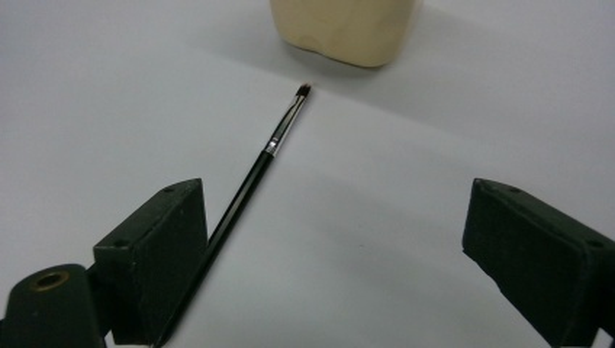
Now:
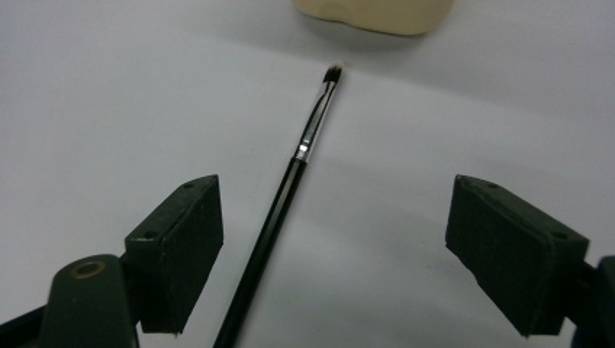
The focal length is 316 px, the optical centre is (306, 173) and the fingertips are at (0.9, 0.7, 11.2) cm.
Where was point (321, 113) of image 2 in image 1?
[290, 120]
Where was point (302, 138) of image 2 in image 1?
[272, 137]
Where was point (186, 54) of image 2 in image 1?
[186, 63]
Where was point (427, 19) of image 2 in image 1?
[380, 54]
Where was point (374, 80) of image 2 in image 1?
[338, 99]
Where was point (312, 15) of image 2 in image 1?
[293, 44]
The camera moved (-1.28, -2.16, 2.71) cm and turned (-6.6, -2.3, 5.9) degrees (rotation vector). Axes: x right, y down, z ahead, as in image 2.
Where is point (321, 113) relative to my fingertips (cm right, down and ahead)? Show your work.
In image 1: (290, 120)
Lens distortion: small
Corrected for the turn = (290, 120) rotated by (6.6, 2.3, -5.9) degrees = (295, 83)
Shift in y = 83 − 113 = -30 px
Pixels from centre = 83 − 173 = -90 px
Depth = (focal length × move down − pixels from centre × move ahead) / shift = (316 × (-2.16) − (-90) × 2.71) / (-30) = (-682.56 − (-243.9)) / (-30) = -438.66 / (-30) = 14.6 cm
Right of the camera = (x − centre x) × depth / focal length = (321 − 306) × 14.6 / 316 = 0.7 cm
Down from the camera = (y − centre y) × depth / focal length = (113 − 173) × 14.6 / 316 = -2.8 cm
From the fingertips = (right, down, depth) − fingertips = (0.7, -2.8, 14.6) − (0.9, 0.7, 11.2) = (-0.2, -3.5, 3.4) cm
Between the fingers? no
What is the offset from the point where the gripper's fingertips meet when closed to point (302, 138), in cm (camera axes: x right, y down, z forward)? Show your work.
In image 1: (272, 137)
Lens distortion: small
Corrected for the turn = (272, 137) rotated by (6.6, 2.3, -5.9) degrees = (279, 103)
Shift in y = 103 − 138 = -35 px
Pixels from centre = 103 − 173 = -70 px
Depth = (focal length × move down − pixels from centre × move ahead) / shift = (316 × (-2.16) − (-70) × 2.71) / (-35) = (-682.56 − (-189.7)) / (-35) = -492.86 / (-35) = 14.1 cm
Right of the camera = (x − centre x) × depth / focal length = (302 − 306) × 14.1 / 316 = -0.2 cm
Down from the camera = (y − centre y) × depth / focal length = (138 − 173) × 14.1 / 316 = -1.6 cm
From the fingertips = (right, down, depth) − fingertips = (-0.2, -1.6, 14.1) − (0.9, 0.7, 11.2) = (-1.1, -2.3, 2.9) cm
Between the fingers? no
